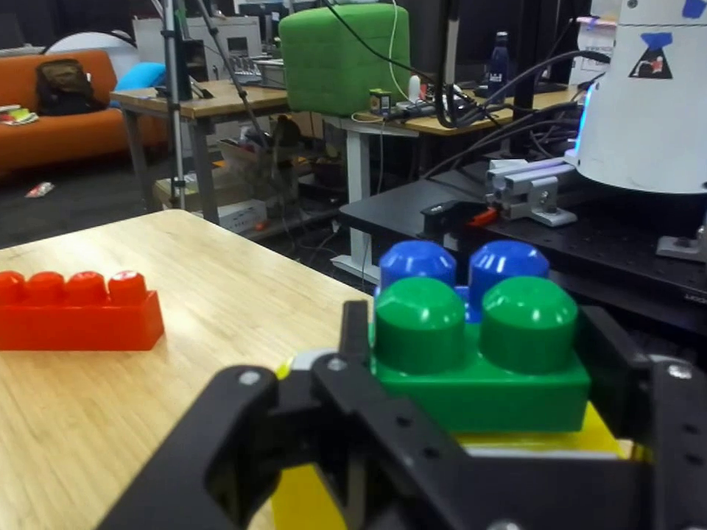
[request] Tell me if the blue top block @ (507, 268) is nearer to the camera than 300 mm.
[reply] Yes
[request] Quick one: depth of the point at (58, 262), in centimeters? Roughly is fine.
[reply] 62 cm
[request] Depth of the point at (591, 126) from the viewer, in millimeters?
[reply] 539 mm
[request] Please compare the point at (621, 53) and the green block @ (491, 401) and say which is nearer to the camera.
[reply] The green block @ (491, 401)
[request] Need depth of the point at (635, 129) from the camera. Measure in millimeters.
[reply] 495 mm
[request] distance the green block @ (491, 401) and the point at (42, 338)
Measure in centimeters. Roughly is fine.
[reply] 41 cm
